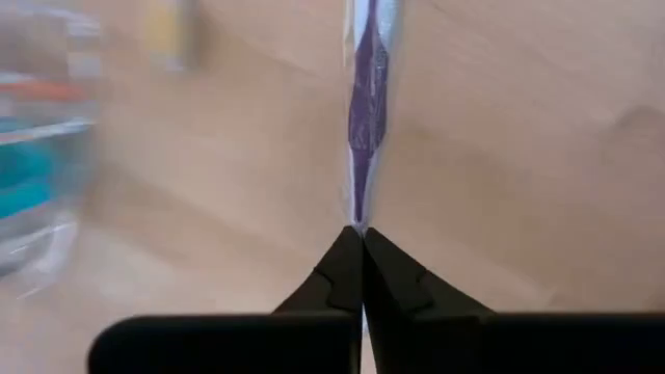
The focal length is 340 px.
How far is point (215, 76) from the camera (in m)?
0.17
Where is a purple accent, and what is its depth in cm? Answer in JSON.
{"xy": [370, 84], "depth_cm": 15.9}
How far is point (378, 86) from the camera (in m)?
0.16
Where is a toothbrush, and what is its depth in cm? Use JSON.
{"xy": [377, 19], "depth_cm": 15.0}
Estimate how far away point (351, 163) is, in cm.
17.2
